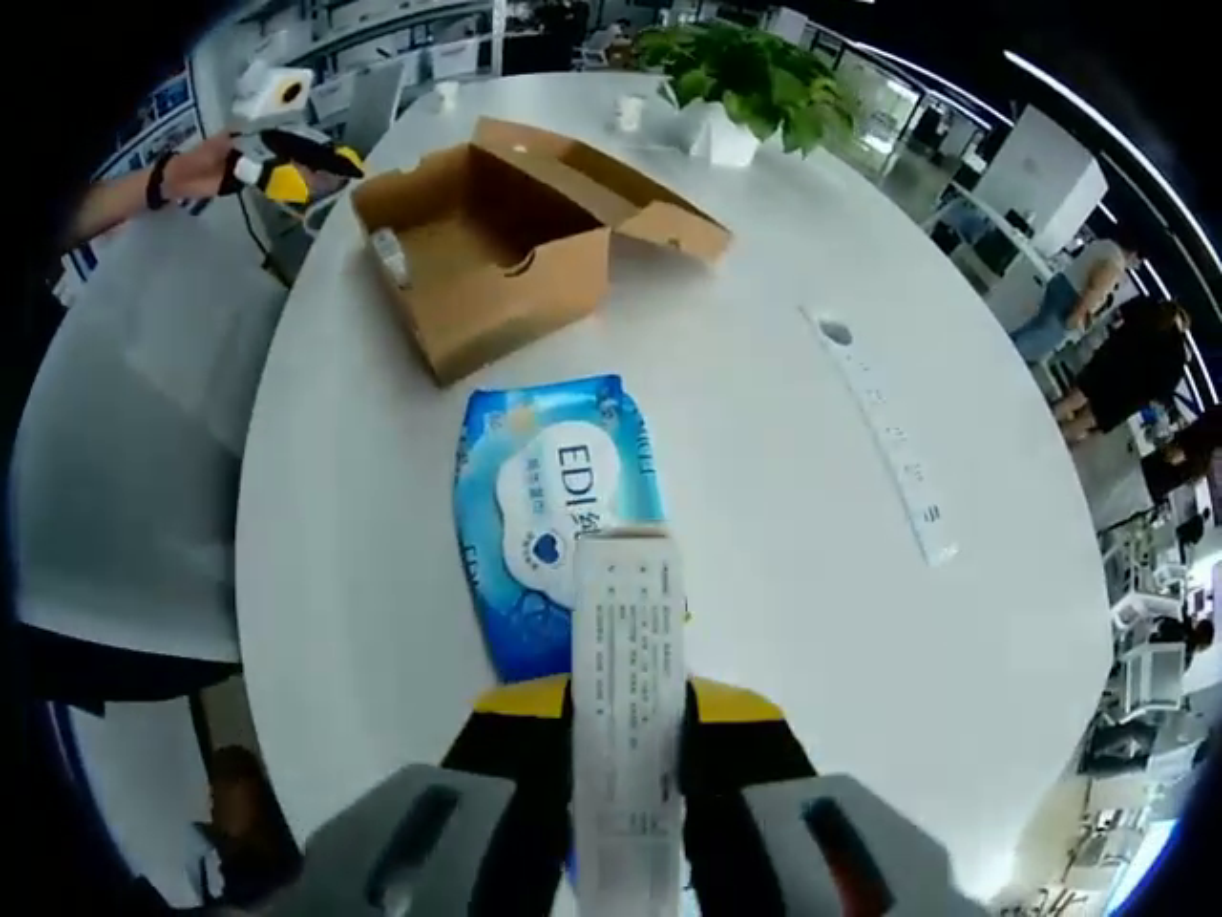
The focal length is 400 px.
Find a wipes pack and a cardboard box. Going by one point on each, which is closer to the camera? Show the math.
Wipes pack: pixel (554, 457), depth ≈ 23.0 cm
Cardboard box: pixel (503, 220), depth ≈ 36.6 cm
Comparison: 23.0 < 36.6
Closer: wipes pack
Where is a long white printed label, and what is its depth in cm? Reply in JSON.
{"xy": [631, 679], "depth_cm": 8.7}
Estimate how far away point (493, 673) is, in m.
0.21
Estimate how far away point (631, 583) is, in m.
0.10
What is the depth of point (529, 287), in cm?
25.3
